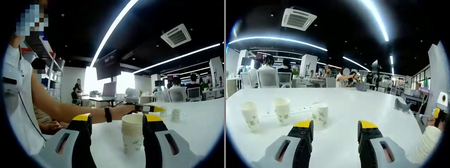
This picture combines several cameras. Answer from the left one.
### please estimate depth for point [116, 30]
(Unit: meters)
about 2.299 m

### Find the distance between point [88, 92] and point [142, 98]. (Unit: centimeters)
about 355.5 cm

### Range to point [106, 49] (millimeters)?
about 3598 mm

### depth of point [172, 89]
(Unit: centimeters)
about 133.8 cm

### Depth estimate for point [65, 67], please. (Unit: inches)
about 171.9 in

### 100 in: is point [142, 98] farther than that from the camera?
yep

